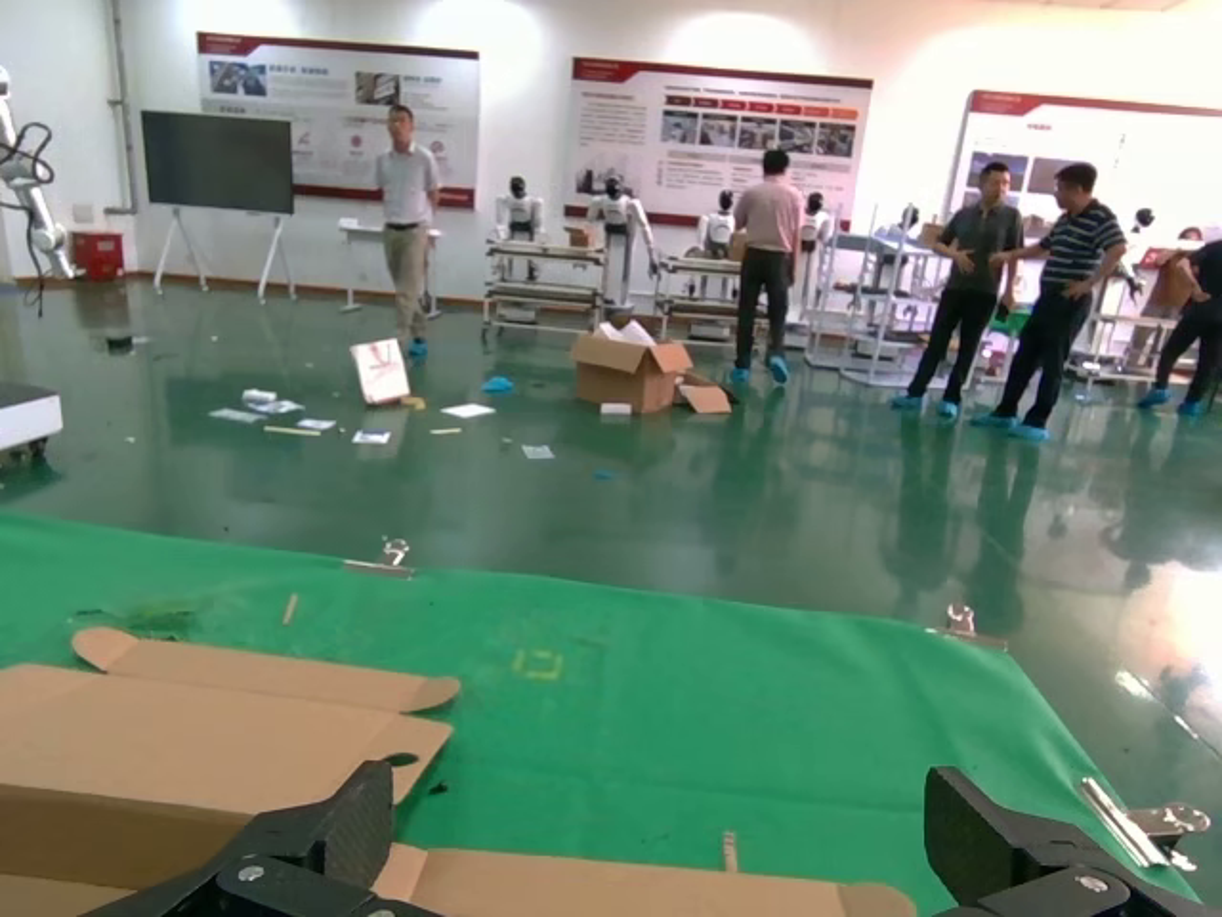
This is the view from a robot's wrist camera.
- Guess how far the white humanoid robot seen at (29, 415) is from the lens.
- 2852 mm.
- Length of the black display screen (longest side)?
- 1224 mm.
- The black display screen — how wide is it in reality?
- 732 mm.
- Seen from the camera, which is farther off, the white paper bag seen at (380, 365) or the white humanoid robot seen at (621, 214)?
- The white humanoid robot.
